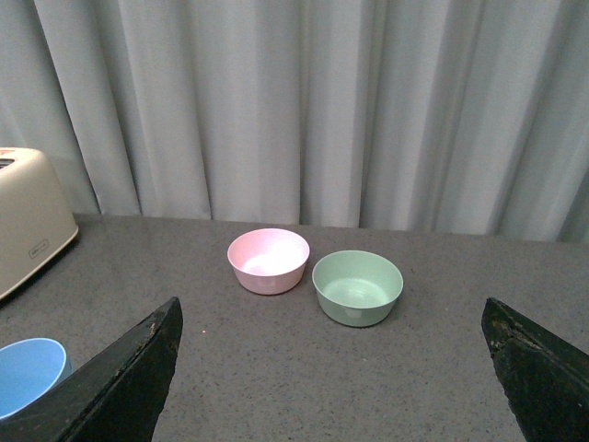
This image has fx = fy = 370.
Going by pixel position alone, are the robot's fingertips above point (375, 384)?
yes

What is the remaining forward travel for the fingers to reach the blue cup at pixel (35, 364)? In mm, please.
148 mm

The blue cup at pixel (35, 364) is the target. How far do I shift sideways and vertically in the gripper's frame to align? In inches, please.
9.7 in left and 8.2 in down

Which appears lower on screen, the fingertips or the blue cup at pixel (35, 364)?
the blue cup at pixel (35, 364)

